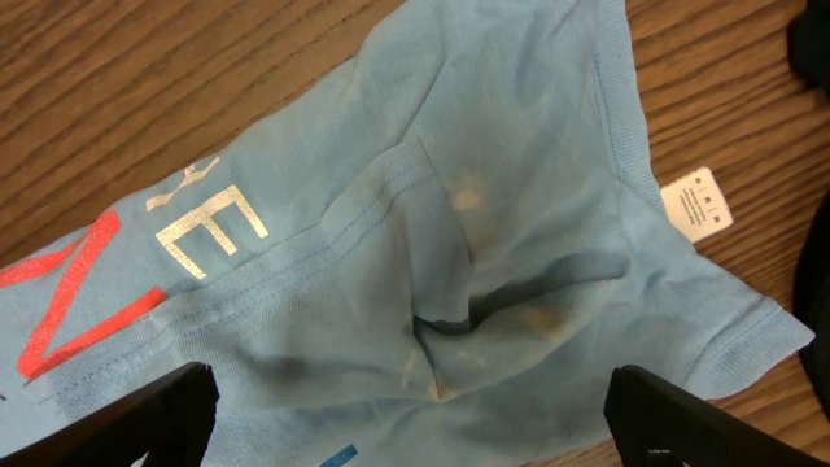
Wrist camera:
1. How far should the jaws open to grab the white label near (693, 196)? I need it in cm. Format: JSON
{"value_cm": 2.3}
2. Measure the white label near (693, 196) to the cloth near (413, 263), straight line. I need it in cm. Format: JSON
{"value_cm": 11.8}
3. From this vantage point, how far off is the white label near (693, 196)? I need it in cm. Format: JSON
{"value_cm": 16.9}
